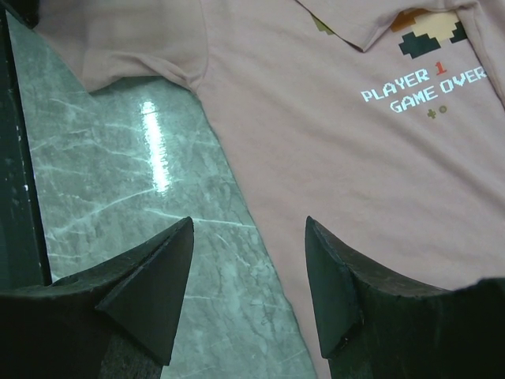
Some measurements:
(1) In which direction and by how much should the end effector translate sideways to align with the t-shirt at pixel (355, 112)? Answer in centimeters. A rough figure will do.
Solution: Right 10 centimeters
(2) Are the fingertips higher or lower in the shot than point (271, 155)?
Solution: Lower
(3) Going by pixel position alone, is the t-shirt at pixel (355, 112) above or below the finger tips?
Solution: Above
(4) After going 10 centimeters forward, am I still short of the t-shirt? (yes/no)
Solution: Yes
